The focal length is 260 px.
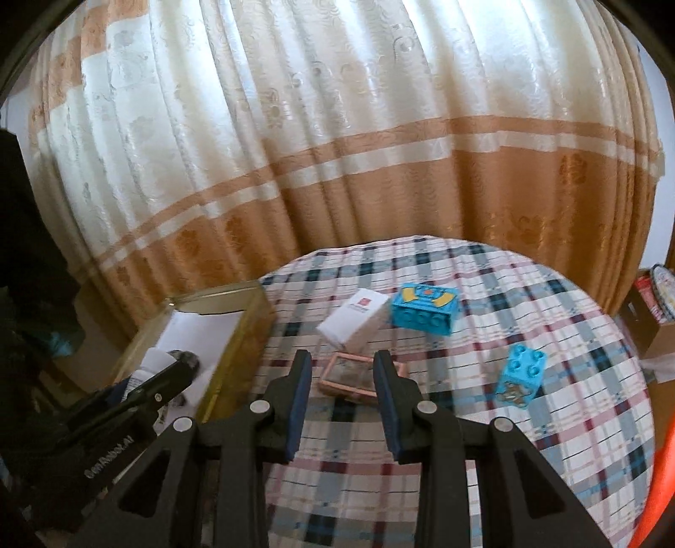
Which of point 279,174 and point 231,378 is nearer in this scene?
point 231,378

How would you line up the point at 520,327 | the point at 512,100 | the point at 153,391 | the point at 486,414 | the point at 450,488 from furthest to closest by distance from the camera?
the point at 512,100 > the point at 520,327 > the point at 486,414 > the point at 153,391 > the point at 450,488

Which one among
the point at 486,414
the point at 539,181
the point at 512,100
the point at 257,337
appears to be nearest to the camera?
the point at 486,414

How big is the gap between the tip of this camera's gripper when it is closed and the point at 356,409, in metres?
0.102

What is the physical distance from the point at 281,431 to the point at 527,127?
0.580 meters

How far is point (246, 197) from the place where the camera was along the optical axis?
0.540 metres

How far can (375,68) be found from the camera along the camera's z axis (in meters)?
0.299

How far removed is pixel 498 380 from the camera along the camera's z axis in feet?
0.596

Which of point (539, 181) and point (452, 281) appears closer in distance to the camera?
point (452, 281)

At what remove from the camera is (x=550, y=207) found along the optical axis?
15.79 inches

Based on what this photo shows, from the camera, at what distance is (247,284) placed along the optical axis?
329 millimetres

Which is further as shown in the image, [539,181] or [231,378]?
[539,181]

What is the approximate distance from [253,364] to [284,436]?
21.3 centimetres

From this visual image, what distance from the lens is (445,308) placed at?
23.1cm

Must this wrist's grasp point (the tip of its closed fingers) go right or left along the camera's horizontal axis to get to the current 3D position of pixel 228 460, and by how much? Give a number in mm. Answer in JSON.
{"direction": "left", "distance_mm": 31}

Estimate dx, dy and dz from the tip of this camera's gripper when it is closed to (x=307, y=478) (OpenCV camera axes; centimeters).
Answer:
(-2.7, 11.0, 3.2)

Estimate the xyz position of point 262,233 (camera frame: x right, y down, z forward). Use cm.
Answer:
(-18.6, -13.4, 58.6)

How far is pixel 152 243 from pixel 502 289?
2.685ft

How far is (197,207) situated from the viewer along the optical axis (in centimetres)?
57.9

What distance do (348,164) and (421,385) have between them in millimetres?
353

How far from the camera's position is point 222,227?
493 mm

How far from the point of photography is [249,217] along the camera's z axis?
561 mm

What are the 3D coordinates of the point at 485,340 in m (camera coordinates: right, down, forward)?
(0.140, 0.049, 0.219)

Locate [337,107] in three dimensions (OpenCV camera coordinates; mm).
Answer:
(-5, -293, 341)

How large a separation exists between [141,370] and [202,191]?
0.427 metres

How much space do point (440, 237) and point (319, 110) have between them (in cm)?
30.1

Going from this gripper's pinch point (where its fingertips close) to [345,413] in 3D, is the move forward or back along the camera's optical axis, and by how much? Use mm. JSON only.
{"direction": "forward", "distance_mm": 76}
